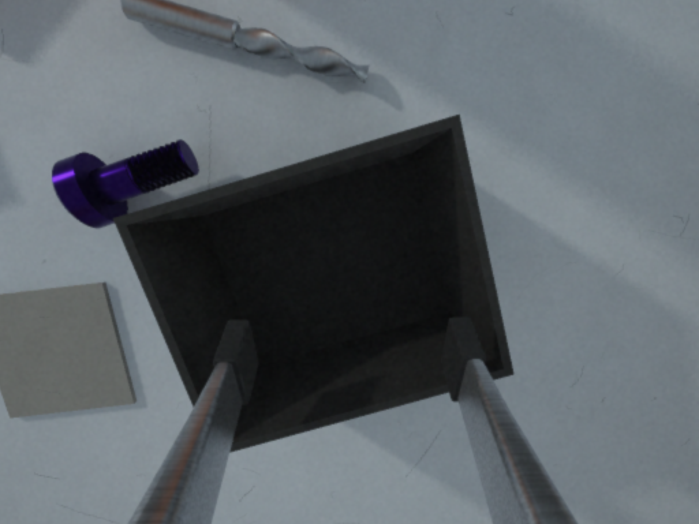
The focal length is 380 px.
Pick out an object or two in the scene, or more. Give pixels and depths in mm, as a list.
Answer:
- bolt [118,180]: 156 mm
- tile [55,350]: 188 mm
- bin [326,279]: 185 mm

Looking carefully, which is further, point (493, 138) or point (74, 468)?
point (74, 468)

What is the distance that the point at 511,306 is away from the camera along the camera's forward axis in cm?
19.2

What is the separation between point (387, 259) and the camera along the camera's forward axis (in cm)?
18.4

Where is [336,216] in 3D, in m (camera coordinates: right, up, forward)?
(-0.006, 0.021, 0.180)

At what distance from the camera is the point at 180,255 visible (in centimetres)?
14.4

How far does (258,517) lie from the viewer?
0.210m

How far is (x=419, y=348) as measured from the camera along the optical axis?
15.8cm

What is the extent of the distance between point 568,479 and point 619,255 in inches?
5.16

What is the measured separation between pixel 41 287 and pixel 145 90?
0.108 metres

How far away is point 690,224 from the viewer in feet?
0.614

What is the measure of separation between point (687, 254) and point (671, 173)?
0.139 feet

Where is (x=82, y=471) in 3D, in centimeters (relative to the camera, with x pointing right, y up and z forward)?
(-14.8, -11.6, 20.3)

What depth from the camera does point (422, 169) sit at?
16.3 centimetres

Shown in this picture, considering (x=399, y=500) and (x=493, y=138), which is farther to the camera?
(x=399, y=500)

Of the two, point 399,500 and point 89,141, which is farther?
point 399,500

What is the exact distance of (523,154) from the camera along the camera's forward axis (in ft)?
0.591

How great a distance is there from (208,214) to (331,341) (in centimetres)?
8.6
